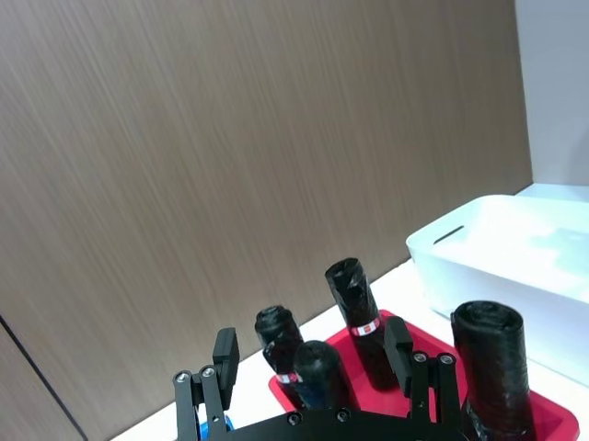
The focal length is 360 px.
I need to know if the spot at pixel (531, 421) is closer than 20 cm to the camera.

no

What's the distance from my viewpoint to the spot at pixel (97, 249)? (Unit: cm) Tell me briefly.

Measured from the camera, the spot at pixel (97, 249) is 45.8 cm away.

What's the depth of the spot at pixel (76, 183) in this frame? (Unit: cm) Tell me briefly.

Relative to the camera, the spot at pixel (76, 183) sits at a depth of 43.8 cm.

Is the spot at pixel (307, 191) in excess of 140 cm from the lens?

no

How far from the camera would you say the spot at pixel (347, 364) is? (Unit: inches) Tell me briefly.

In camera coordinates, the spot at pixel (347, 364) has a depth of 17.7 in.

